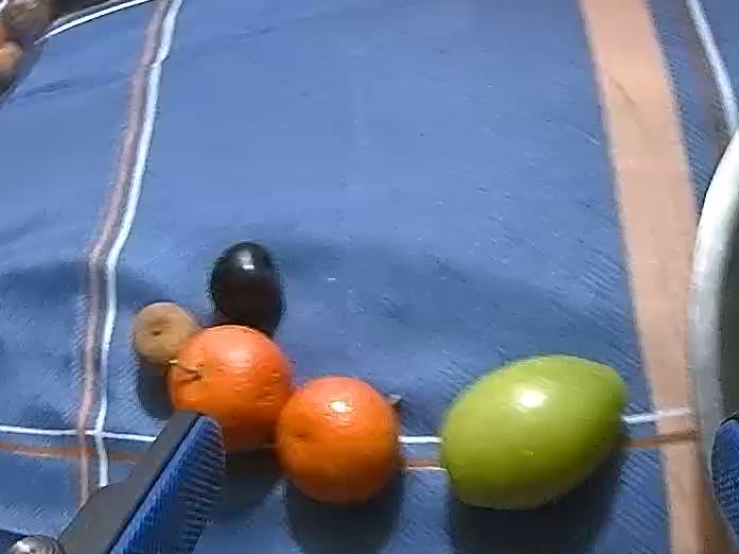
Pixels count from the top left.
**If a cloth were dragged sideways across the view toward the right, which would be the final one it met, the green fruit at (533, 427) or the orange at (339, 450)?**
the green fruit

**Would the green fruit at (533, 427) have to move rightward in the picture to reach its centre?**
no

